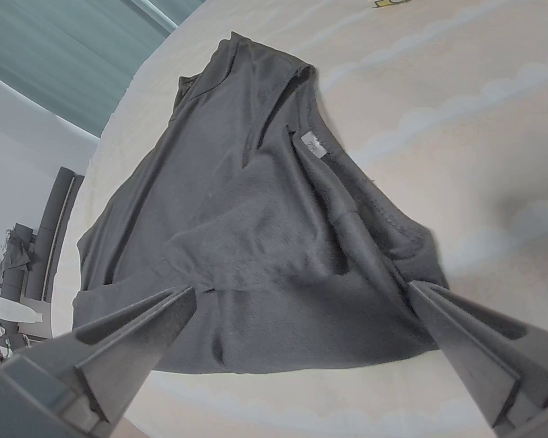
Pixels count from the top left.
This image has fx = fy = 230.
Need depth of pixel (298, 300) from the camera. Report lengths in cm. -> 13 centimetres.
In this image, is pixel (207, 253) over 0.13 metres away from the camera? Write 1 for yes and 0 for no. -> 1
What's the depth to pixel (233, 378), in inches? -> 6 inches.
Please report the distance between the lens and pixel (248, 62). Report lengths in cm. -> 23 centimetres.
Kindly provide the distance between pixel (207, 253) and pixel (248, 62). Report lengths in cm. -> 22 centimetres.
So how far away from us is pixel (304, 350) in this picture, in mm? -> 120 millimetres.
